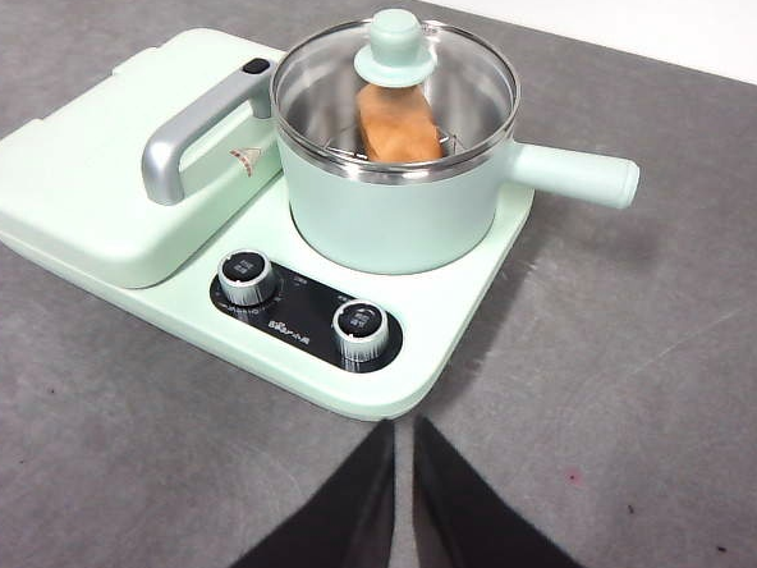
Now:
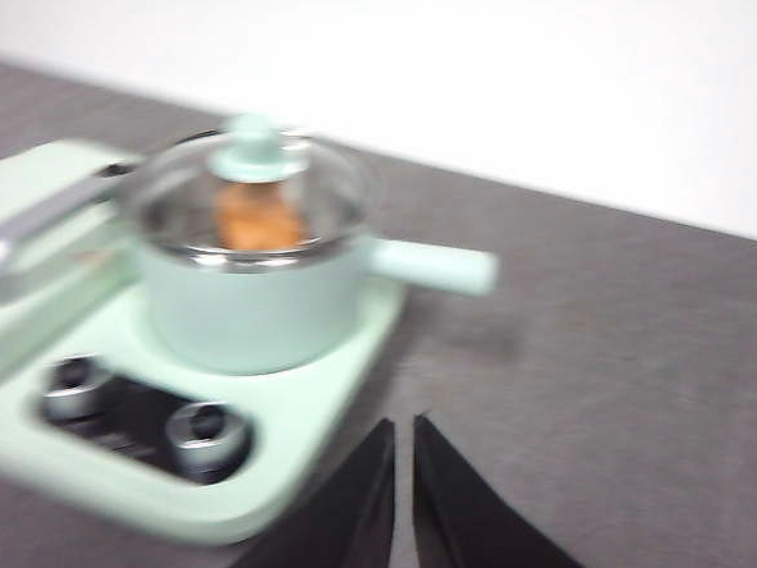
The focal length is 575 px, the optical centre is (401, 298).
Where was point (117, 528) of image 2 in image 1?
[278, 399]
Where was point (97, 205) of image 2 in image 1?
[247, 100]
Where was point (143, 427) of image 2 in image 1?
[301, 318]
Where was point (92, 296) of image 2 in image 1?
[247, 191]
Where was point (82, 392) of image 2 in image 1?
[249, 285]
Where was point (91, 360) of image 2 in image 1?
[254, 255]
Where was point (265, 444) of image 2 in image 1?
[405, 341]
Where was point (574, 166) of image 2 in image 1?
[739, 42]
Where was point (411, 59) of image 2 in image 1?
out of view
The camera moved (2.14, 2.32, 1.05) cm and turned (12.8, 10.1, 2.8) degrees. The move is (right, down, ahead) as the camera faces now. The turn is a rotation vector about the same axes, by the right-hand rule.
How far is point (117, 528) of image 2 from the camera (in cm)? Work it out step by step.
Same point in image 1: (278, 399)
Lens distortion: small
Corrected for the turn = (278, 399) rotated by (-12.8, -10.1, -2.8) degrees = (162, 560)
Parallax in x = 162 - 117 = 45 px
Pixels from centre = 162 - 401 = -239 px
Depth = (focal length × move right - pixels from centre × move ahead) / parallax = (575 × 2.14 - (-239) × 1.05) / 45 = (1230.5 - (-250.95)) / 45 = 1481.45 / 45 = 32.9 cm
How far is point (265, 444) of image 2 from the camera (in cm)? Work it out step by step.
Same point in image 1: (405, 341)
Lens distortion: small
Corrected for the turn = (405, 341) rotated by (-12.8, -10.1, -2.8) degrees = (306, 479)
Parallax in x = 306 - 265 = 41 px
Pixels from centre = 306 - 401 = -95 px
Depth = (focal length × move right - pixels from centre × move ahead) / parallax = (575 × 2.14 - (-95) × 1.05) / 41 = (1230.5 - (-99.75)) / 41 = 1330.25 / 41 = 32.4 cm
